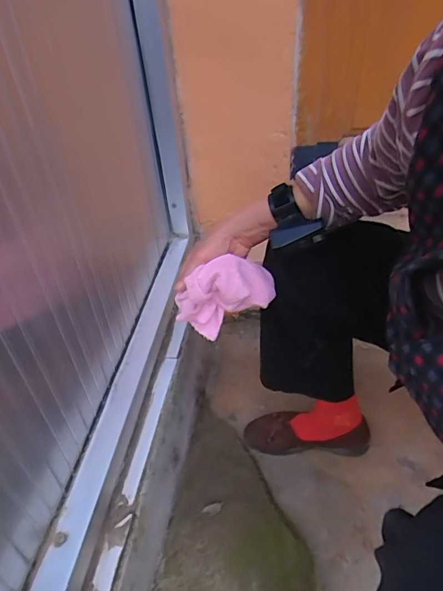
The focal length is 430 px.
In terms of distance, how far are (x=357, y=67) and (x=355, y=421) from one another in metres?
0.737

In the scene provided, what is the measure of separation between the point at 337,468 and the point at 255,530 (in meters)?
0.206

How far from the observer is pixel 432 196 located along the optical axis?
11.84 inches

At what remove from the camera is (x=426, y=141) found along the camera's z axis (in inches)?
11.47

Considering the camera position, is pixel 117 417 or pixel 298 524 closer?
pixel 117 417

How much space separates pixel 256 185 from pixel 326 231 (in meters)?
0.510

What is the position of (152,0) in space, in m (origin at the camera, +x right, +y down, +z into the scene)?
(-0.126, -0.541, 0.795)

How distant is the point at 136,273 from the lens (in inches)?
44.59

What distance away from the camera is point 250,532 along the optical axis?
2.379ft

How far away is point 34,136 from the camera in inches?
36.16

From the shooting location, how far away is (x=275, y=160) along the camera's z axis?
3.016 feet

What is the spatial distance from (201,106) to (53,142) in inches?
13.40

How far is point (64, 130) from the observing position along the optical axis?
0.962 meters

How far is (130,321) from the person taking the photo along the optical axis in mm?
1097

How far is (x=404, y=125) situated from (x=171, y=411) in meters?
0.568

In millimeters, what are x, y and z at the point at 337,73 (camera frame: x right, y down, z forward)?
(249, -475, 927)

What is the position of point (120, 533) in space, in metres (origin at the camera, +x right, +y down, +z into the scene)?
(-0.131, 0.308, 0.560)

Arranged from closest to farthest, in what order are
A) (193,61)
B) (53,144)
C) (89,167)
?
(193,61) < (53,144) < (89,167)

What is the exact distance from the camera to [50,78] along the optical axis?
838 mm

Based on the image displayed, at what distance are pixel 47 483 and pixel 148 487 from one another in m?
0.154

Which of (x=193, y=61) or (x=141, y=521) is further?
(x=193, y=61)

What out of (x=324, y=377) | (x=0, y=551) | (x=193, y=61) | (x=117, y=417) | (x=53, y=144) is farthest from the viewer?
(x=53, y=144)

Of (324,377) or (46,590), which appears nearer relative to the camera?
(46,590)
